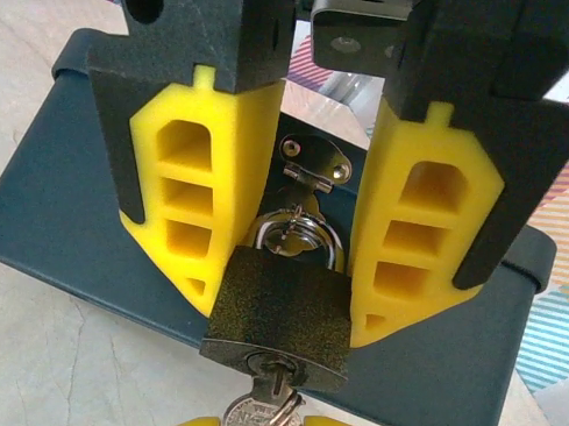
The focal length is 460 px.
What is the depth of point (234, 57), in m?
0.068
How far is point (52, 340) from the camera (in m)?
0.225
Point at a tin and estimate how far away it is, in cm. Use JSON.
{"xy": [62, 211], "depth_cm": 12.8}
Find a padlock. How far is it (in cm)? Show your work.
Position in the image: (277, 320)
Edges: (223, 276), (350, 316)
Size in the image = √((350 - 223)² + (316 - 276)²) = 133 px
Actual size ≈ 2.9 cm
Distance = focal length × actual size / size in the image = 460 × 2.9 / 133 = 10.0 cm
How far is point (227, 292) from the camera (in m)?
0.100
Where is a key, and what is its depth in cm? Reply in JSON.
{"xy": [260, 425], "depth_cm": 9.1}
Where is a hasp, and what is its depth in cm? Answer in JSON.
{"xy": [313, 163], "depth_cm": 12.8}
